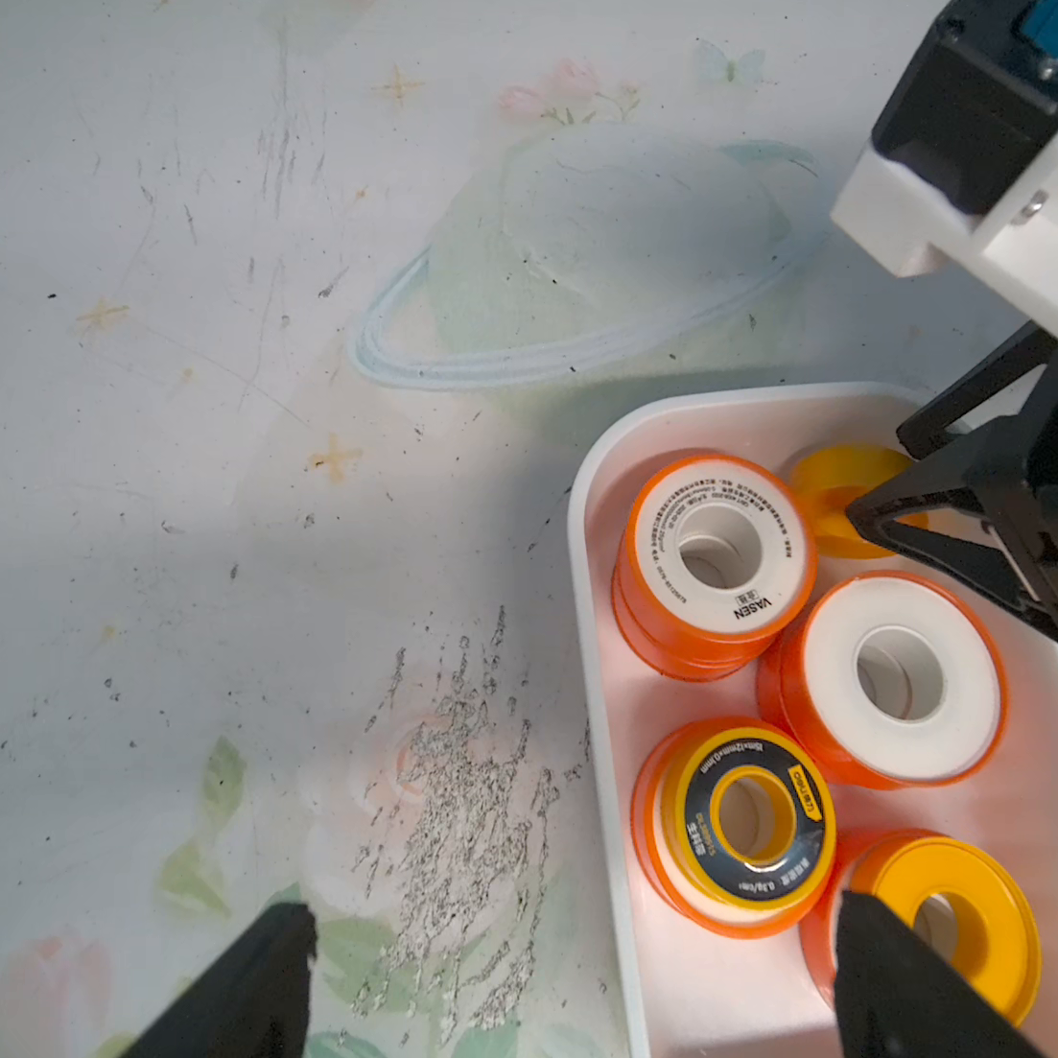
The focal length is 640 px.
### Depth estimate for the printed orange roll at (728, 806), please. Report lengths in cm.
Roughly 23.0 centimetres.

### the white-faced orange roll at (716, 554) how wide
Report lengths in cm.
The white-faced orange roll at (716, 554): about 8.4 centimetres.

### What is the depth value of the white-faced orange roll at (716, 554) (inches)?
Close to 10.1 inches.

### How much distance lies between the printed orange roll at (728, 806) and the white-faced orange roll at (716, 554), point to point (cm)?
Roughly 8.7 centimetres in a straight line.

